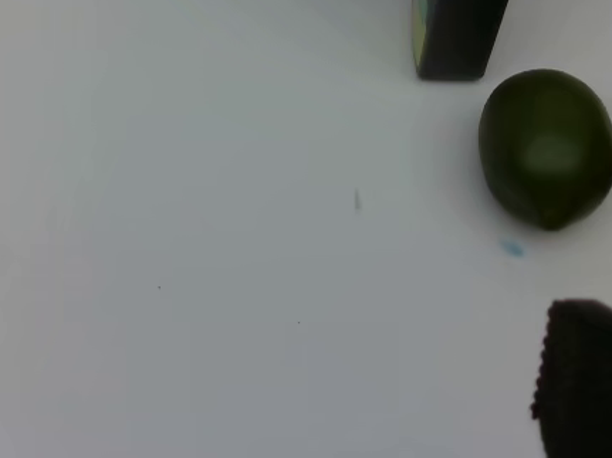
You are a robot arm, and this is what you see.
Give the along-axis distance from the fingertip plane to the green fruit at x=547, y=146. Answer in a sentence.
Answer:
The axial distance from the jaws to the green fruit at x=547, y=146 is 23.2 centimetres.
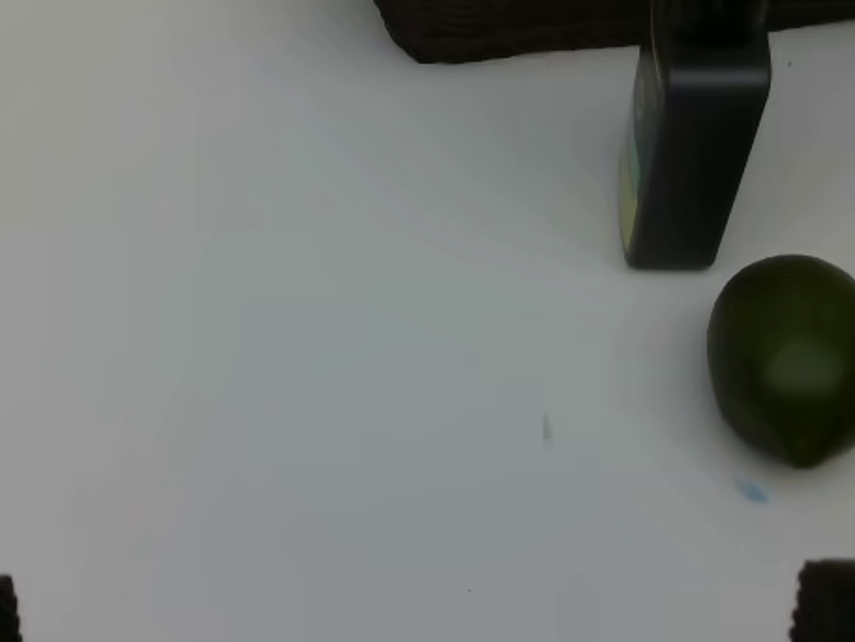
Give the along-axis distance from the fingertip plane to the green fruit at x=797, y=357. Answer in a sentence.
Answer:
The axial distance from the jaws to the green fruit at x=797, y=357 is 23.2 centimetres.
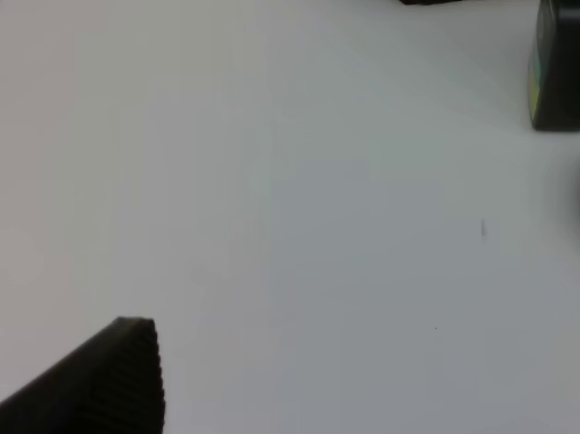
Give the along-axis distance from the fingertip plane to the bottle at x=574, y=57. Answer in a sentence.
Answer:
The axial distance from the jaws to the bottle at x=574, y=57 is 27.8 centimetres.
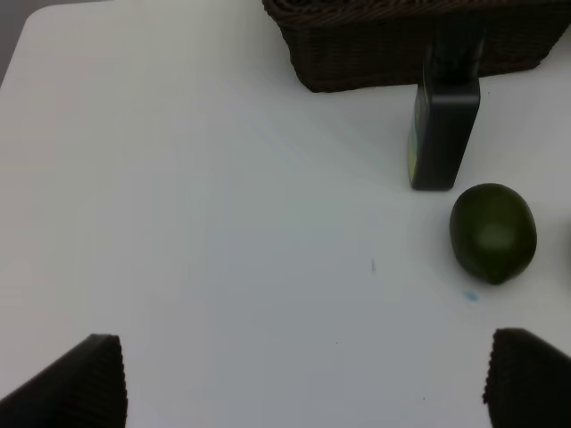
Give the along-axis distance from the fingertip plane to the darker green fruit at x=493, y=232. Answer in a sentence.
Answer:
The axial distance from the jaws to the darker green fruit at x=493, y=232 is 23.2 centimetres.
